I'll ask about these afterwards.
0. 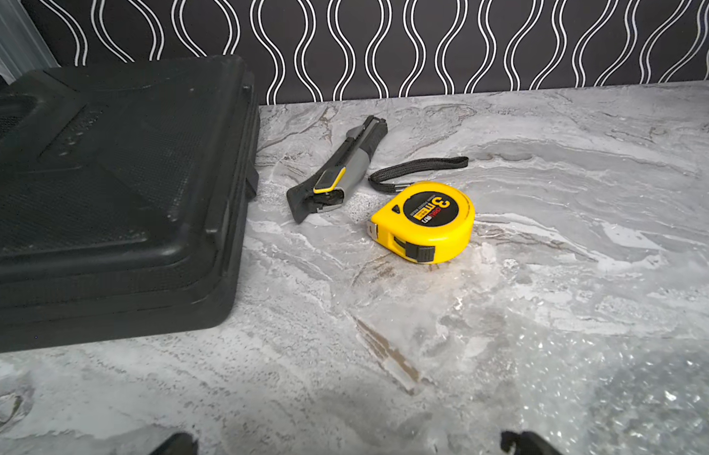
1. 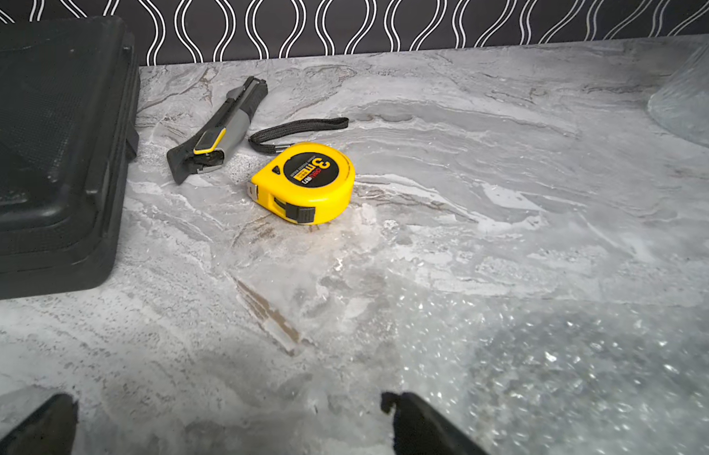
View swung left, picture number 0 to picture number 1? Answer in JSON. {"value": "no"}
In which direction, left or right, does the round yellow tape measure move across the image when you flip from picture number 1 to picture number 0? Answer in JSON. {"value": "right"}
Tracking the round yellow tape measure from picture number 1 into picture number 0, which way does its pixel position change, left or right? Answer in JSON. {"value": "right"}
